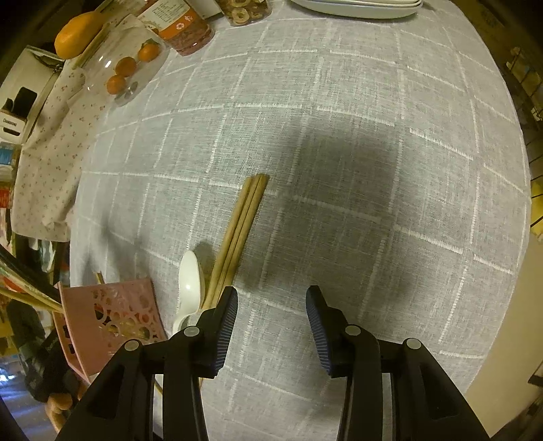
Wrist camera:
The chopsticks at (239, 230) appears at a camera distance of 15 centimeters.
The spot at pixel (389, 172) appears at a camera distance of 12 centimeters.
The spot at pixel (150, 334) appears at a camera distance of 16 centimeters.
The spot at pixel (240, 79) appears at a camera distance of 15 centimeters.
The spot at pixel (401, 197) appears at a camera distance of 11 centimeters.
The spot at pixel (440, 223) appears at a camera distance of 11 centimeters.
